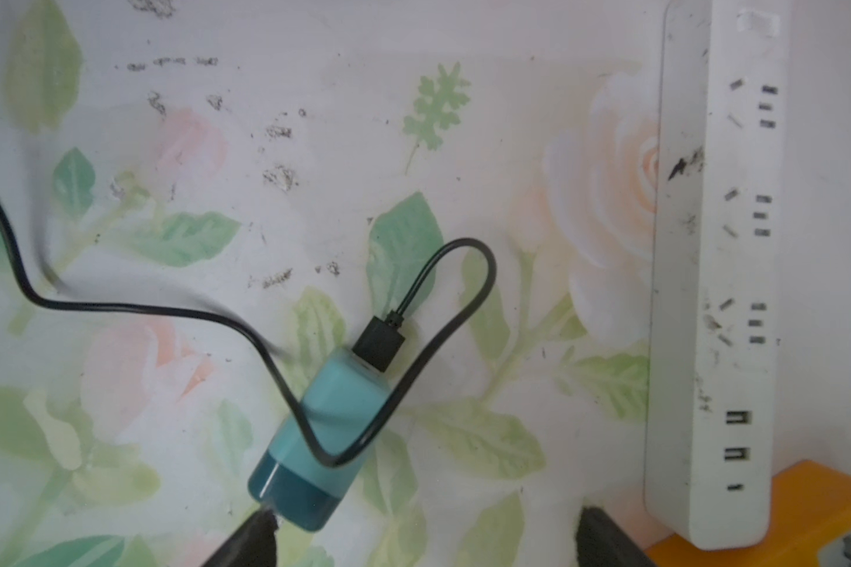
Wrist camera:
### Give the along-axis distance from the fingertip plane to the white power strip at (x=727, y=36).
125 mm

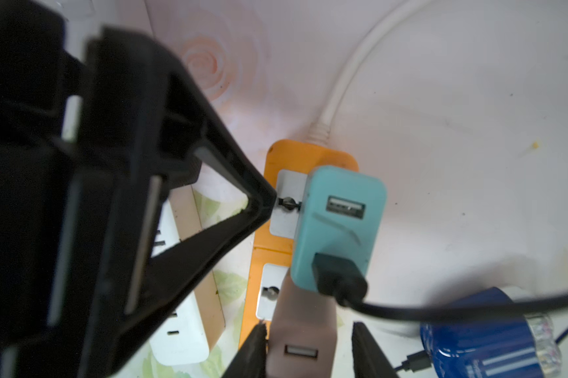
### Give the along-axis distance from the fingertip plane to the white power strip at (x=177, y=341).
36 mm

